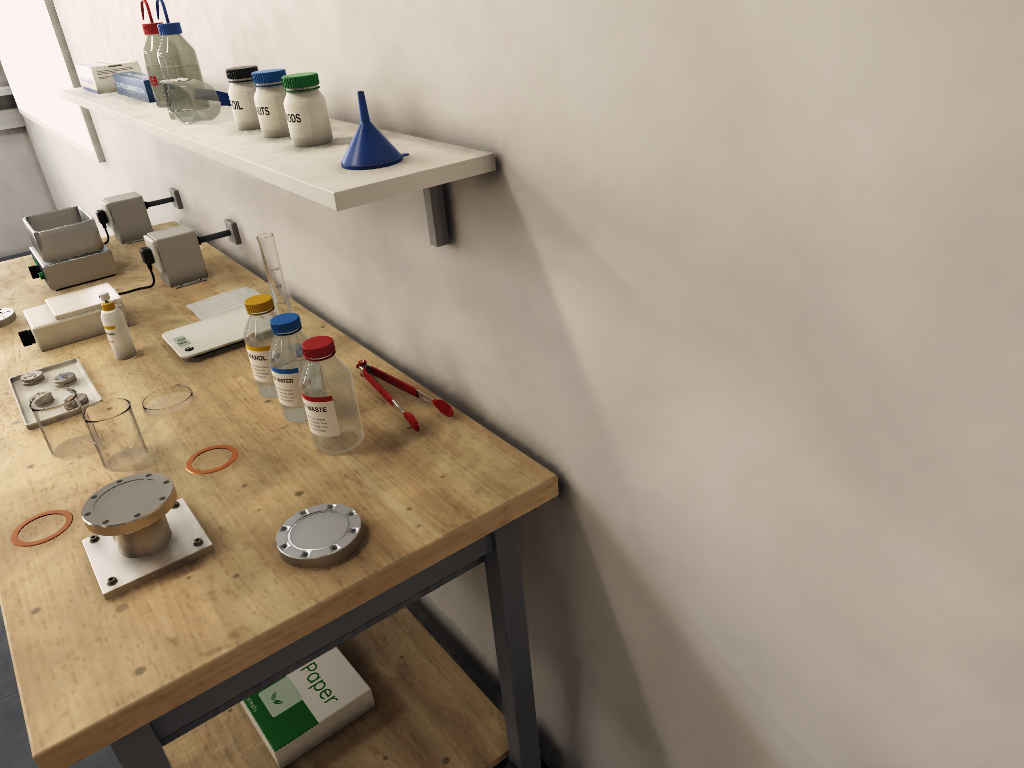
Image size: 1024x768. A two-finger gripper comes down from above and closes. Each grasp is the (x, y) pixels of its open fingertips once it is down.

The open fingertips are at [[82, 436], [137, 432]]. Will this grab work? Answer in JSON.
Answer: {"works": true}

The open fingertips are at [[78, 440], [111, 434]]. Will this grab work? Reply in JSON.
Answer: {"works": false, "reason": "finger_hits_object"}

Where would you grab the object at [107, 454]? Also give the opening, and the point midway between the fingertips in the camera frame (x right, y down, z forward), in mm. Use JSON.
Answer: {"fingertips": [[89, 443], [145, 421]], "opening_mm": 87, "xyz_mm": [-626, 76, 1204]}

